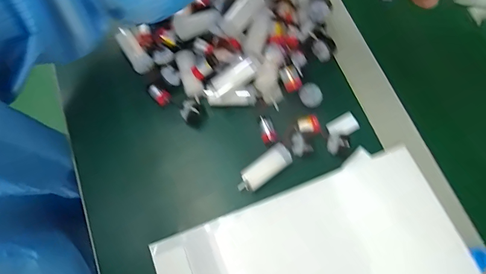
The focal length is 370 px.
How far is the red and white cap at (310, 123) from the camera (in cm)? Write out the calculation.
Edge pixels: (296, 123), (320, 123)
Actual span ≈ 2.3 cm
Apparent span = 320 - 296 = 24 px
Distance = focal length * actual span / apparent span = 370 * 2.3 / 24 = 35.5 cm
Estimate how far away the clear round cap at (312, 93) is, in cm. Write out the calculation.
Edge pixels: (310, 82), (310, 108)
Actual span ≈ 2.6 cm
Apparent span = 108 - 82 = 26 px
Distance = focal length * actual span / apparent span = 370 * 2.6 / 26 = 37.0 cm
